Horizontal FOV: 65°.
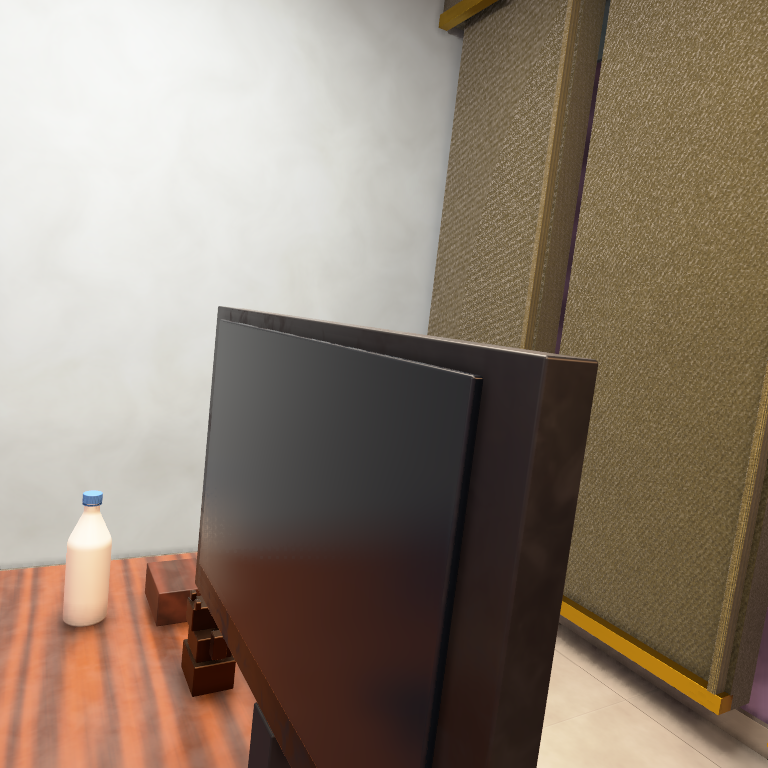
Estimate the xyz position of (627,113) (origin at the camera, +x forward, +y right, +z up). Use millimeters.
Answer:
(2411, 973, 1081)

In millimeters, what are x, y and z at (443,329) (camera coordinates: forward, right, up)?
(3427, 338, 309)

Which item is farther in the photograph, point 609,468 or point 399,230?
point 399,230

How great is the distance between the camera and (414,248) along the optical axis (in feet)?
11.655

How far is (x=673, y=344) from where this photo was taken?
2.193 meters

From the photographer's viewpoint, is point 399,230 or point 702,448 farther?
point 399,230

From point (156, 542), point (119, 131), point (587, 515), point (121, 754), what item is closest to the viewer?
point (121, 754)

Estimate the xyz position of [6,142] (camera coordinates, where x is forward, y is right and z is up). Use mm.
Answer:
(2508, -1569, 1003)

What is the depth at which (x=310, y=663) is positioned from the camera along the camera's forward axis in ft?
1.466

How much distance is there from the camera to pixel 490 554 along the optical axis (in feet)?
0.955

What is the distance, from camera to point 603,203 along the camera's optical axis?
249.4cm

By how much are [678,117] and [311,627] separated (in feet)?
7.874

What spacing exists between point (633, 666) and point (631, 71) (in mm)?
2413

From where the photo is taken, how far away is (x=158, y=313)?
2.904 meters

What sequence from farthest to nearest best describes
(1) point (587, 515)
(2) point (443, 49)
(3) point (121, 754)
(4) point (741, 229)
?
(2) point (443, 49), (1) point (587, 515), (4) point (741, 229), (3) point (121, 754)

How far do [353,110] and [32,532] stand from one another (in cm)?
263.5

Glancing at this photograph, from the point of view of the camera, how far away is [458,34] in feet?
11.427

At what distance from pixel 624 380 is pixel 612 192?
2.530 ft

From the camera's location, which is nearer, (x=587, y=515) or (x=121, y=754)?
(x=121, y=754)

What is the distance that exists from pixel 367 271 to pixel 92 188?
143.0cm

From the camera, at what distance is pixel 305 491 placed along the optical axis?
469 mm

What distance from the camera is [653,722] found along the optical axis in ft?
7.109

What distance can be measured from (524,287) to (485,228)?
1.524 feet
